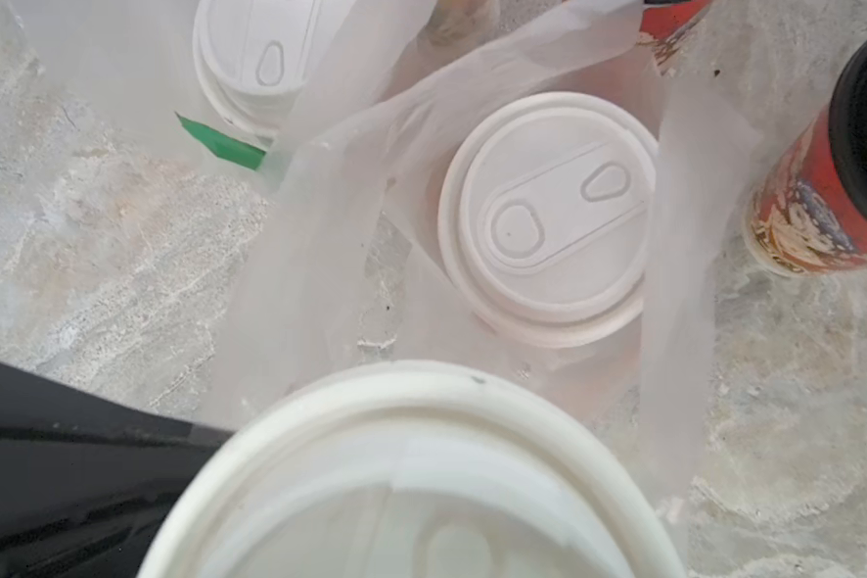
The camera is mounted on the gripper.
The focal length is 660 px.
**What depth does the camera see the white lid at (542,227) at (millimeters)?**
247 millimeters

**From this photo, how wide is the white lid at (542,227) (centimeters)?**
7.8 centimeters

